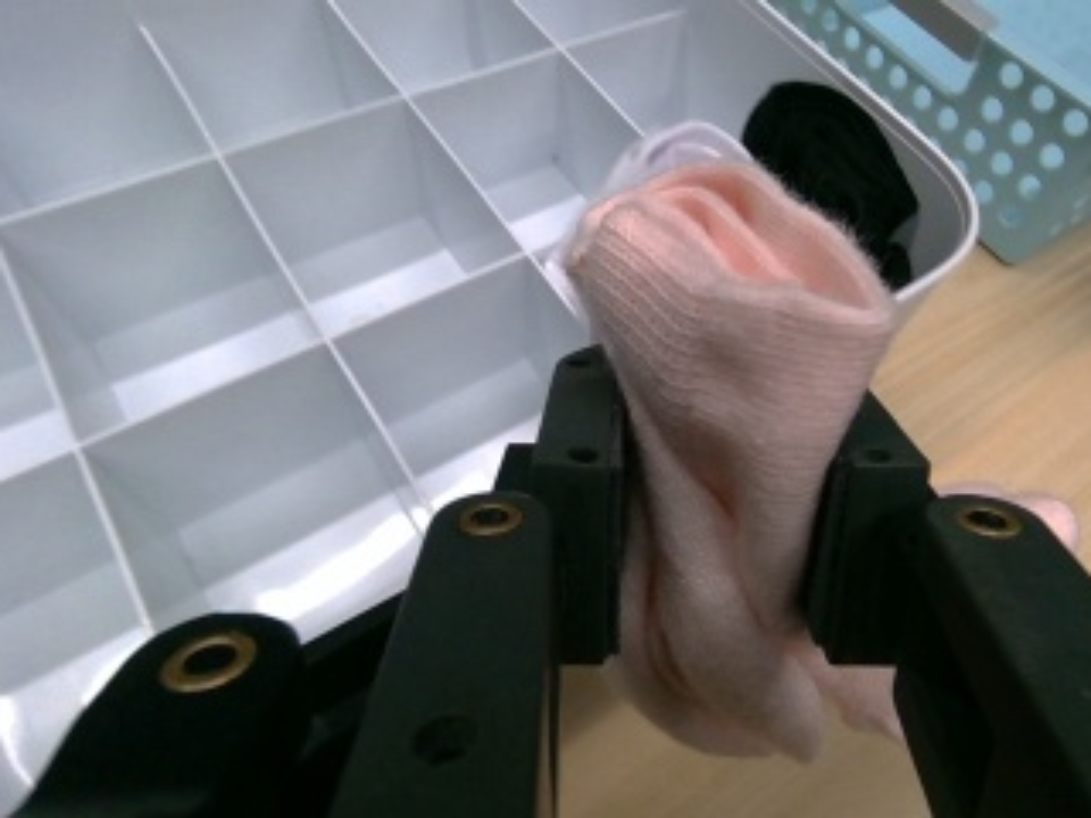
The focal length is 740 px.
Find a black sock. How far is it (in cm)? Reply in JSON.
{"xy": [830, 144], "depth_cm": 23.4}
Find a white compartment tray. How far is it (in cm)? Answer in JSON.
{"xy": [131, 270], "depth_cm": 23.5}
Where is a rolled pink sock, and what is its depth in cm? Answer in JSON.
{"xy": [727, 393], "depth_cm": 8.0}
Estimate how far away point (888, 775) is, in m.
0.209
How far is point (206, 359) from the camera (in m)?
0.249
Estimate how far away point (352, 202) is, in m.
0.267
